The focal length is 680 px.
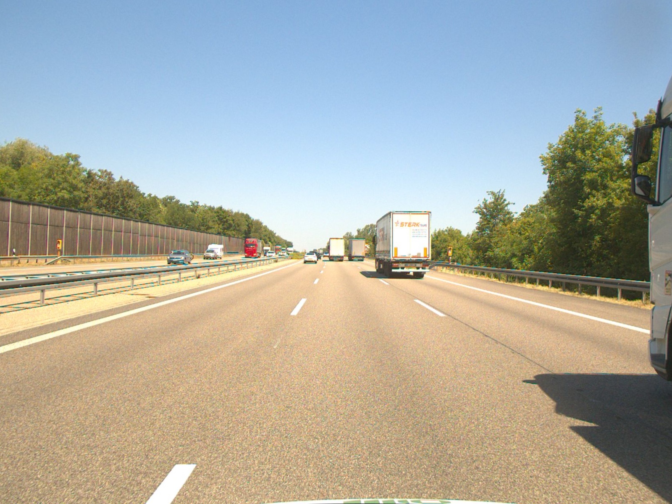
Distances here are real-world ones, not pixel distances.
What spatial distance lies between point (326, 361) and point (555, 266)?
2905cm

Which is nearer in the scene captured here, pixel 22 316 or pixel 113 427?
pixel 113 427

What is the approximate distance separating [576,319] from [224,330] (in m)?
8.34

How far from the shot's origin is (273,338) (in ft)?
39.5

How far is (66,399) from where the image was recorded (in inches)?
282

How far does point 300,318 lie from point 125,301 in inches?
288

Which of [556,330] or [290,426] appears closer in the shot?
[290,426]

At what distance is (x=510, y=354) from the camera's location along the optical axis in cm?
1017

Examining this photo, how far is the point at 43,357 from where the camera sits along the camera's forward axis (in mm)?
9706

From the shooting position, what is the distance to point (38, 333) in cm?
1249

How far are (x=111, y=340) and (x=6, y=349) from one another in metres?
1.65

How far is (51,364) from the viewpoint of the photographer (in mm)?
9129

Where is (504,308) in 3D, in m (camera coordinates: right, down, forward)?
(4.77, 1.53, 19.08)

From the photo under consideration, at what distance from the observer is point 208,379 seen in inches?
323

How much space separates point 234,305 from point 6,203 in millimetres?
46233

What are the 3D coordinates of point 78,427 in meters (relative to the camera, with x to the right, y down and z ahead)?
(-2.22, 1.45, 5.97)

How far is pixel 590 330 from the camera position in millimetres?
13580

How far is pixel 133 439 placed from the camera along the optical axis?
5553mm

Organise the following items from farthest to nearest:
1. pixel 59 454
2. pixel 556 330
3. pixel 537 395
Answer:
pixel 556 330 > pixel 537 395 > pixel 59 454

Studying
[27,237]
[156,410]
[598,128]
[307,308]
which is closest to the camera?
[156,410]

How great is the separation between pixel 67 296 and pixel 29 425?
16.3 m

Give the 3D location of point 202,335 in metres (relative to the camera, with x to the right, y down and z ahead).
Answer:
(-2.41, 1.44, 12.35)

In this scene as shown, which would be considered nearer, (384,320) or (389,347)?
(389,347)
